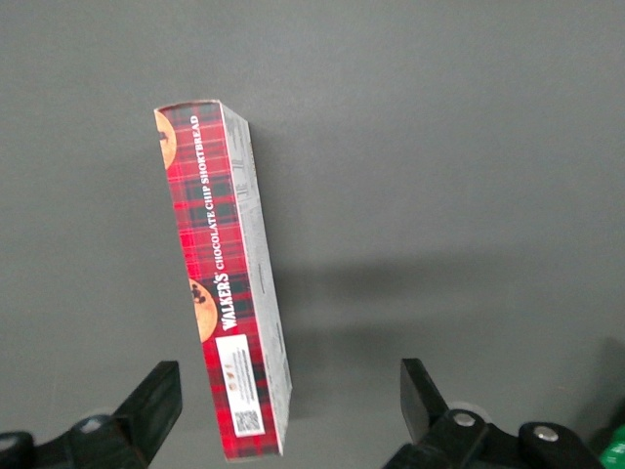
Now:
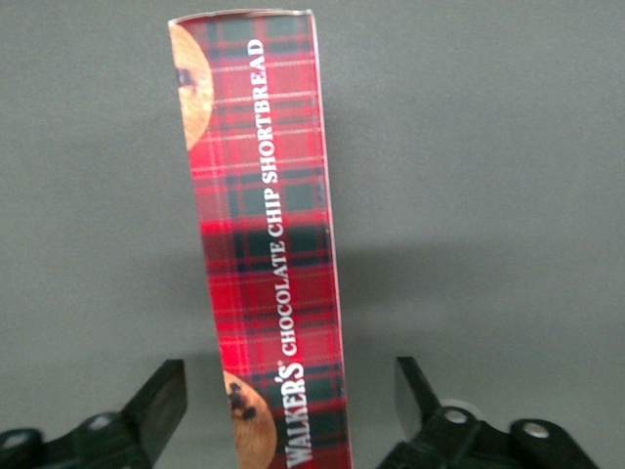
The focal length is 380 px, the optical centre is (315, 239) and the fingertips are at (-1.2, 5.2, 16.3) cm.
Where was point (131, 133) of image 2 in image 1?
[144, 157]
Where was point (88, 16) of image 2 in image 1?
[117, 89]
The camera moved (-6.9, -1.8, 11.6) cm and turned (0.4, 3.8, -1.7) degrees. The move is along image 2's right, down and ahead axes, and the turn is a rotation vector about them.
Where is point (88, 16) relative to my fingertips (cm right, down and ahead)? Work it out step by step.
Match in image 1: (117, 89)
Lens distortion: small
With the camera's turn undone = (117, 89) rotated by (-0.4, -3.8, 1.7) degrees = (89, 80)
Disparity in y = 80 - 16 = 64 px
Pixels from centre = 80 - 239 = -159 px
Depth = (focal length * move down - pixels from centre * move ahead) / disparity = (380 * (-1.8) - (-159) * 11.6) / 64 = (-684 - (-1844.4)) / 64 = 1160.4 / 64 = 18.1 cm
Right of the camera = (x - centre x) * depth / focal length = (88 - 315) * 18.1 / 380 = -10.8 cm
Down from the camera = (y - centre y) * depth / focal length = (16 - 239) * 18.1 / 380 = -10.6 cm
From the fingertips = (right, down, depth) - fingertips = (-10.8, -10.6, 18.1) - (-1.2, 5.2, 16.3) = (-9.6, -15.8, 1.8) cm
If I closed now, would that point be between the fingertips? no
